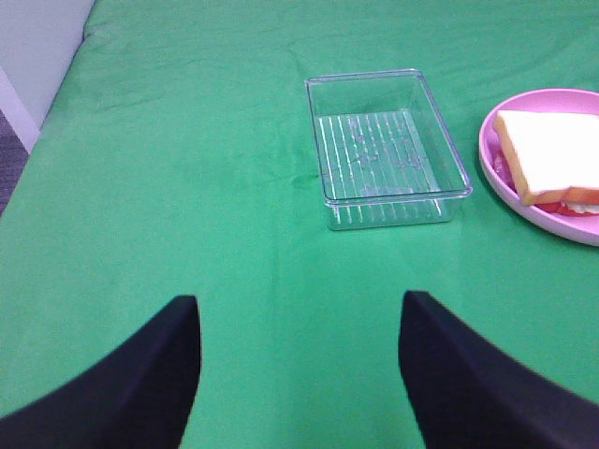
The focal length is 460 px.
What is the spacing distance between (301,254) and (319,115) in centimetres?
20.1

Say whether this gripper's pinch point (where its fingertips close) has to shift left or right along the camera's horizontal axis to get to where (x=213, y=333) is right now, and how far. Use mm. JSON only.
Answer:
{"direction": "left", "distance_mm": 68}

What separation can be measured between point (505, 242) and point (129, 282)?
0.343 m

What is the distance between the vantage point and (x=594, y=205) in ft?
1.400

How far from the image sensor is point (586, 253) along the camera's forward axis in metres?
0.421

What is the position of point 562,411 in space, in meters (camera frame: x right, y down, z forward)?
(0.038, 0.030, 0.067)

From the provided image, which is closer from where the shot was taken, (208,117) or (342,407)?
(342,407)

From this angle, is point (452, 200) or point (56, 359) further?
point (452, 200)

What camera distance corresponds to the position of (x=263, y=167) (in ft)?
1.639

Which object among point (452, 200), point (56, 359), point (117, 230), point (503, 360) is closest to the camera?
point (503, 360)

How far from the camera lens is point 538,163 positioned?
431 mm

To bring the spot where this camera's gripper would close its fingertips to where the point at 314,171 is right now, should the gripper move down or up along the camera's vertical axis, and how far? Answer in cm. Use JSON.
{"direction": "up", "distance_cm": 6.6}

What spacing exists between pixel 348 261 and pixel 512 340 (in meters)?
0.145

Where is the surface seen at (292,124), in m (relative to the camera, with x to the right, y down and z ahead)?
(-0.006, -0.093, 0.544)

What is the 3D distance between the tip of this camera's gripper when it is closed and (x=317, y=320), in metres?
0.271

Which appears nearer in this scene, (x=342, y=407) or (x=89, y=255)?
(x=342, y=407)

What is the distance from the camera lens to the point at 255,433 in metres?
0.328

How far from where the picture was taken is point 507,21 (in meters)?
0.686

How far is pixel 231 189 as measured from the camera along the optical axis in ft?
1.573

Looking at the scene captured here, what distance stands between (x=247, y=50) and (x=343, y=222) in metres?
0.337

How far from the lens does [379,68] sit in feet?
2.016

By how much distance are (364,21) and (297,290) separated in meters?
0.469

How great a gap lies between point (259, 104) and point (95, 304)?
299 mm

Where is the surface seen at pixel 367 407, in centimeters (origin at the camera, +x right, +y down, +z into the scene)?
(5.1, 14.8, 33.9)

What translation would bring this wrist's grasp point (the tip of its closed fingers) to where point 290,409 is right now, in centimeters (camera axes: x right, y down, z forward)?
(-0.5, 11.8, 21.8)

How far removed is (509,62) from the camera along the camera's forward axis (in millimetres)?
619

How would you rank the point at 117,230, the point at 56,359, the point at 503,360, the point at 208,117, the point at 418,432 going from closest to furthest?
the point at 503,360, the point at 418,432, the point at 56,359, the point at 117,230, the point at 208,117
